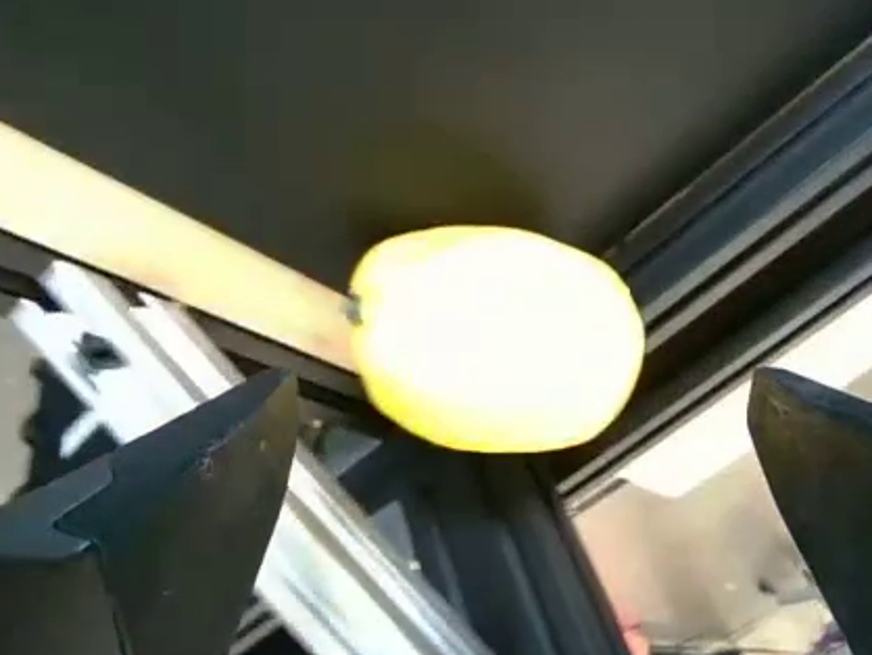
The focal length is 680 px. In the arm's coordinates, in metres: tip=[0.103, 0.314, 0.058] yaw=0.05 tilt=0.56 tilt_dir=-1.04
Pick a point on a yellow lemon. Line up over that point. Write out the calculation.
Yellow lemon: pixel (495, 343)
Where the gripper would land: (444, 170)
Error right in the picture: about 0.002 m
Error up in the picture: about -0.019 m
Picture right, in the arm's axes = (cos(yaw), sin(yaw)) = (cos(0.05), sin(0.05)) = (0.999, 0.050)
Picture up, in the arm's axes = (-sin(yaw), cos(yaw)) = (-0.050, 0.999)
Move = error right * picture right + error up * picture up = 0.002 * (0.999, 0.050) + (-0.019) * (-0.050, 0.999) = (0.003, -0.019) m
Goal = tip + move = (0.103, 0.314) + (0.003, -0.019) = (0.106, 0.295) m
Length of the move = sqrt(0.003^2 + (-0.019)^2) = 0.019 m
Lined up to begin with (within 0.02 m)? 0.019 < 0.02, so yes
